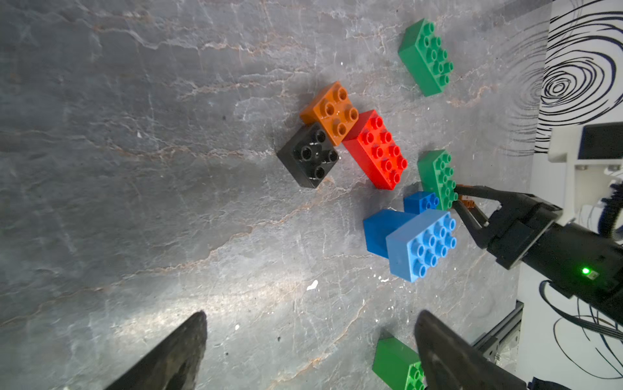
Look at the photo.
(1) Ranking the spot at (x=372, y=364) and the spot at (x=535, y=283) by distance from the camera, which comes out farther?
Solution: the spot at (x=535, y=283)
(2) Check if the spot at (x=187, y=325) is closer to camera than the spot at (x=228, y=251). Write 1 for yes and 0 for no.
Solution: 1
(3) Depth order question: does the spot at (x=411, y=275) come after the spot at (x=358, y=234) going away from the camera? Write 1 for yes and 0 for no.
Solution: 0
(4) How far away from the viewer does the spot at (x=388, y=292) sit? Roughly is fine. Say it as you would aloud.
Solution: twenty-five centimetres
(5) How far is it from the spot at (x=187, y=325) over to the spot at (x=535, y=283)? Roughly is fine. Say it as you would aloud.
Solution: seventy-nine centimetres
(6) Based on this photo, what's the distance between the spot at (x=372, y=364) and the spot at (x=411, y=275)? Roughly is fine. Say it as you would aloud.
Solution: fourteen centimetres
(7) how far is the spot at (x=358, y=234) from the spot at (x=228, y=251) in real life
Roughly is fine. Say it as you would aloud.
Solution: twelve centimetres
